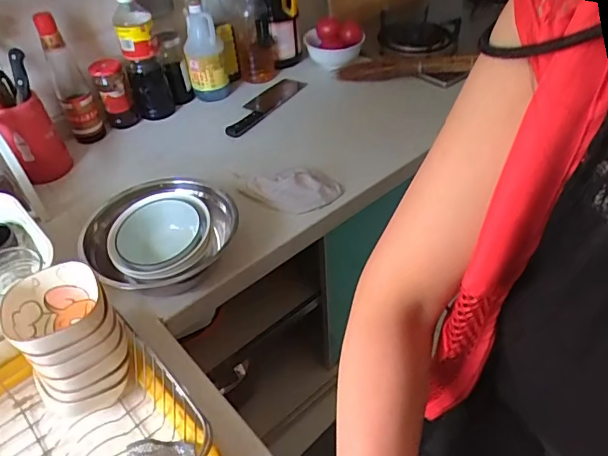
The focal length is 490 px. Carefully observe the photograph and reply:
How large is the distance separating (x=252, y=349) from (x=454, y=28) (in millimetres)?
1002

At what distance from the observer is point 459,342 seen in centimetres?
33.6

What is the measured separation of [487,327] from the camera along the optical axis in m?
0.340

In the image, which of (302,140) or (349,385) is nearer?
(349,385)

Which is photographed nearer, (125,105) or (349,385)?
(349,385)

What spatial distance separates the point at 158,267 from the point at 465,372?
44.3 cm

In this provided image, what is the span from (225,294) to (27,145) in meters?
0.479

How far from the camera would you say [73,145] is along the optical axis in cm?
100.8

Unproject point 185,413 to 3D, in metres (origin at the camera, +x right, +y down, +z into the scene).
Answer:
(-0.129, 0.203, 0.539)

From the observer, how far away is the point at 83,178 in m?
0.975

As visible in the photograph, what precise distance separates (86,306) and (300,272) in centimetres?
60.4

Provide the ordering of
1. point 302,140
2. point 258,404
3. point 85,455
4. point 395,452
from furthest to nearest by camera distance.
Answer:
point 258,404, point 302,140, point 85,455, point 395,452

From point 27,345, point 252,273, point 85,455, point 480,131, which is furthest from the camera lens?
point 252,273

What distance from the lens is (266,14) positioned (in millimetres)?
1201

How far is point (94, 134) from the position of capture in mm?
1029

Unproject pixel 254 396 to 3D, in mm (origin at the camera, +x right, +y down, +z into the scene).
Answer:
(-123, 421, 1231)

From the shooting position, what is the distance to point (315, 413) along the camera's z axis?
51.62 inches

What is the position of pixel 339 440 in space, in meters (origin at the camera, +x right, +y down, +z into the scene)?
(0.024, 0.142, 0.329)

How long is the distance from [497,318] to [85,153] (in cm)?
92.3

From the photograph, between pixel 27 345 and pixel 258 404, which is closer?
pixel 27 345

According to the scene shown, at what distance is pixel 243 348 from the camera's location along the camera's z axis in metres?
1.058

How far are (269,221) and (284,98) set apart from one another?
0.454 meters

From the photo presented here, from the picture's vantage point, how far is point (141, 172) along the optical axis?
3.545 ft
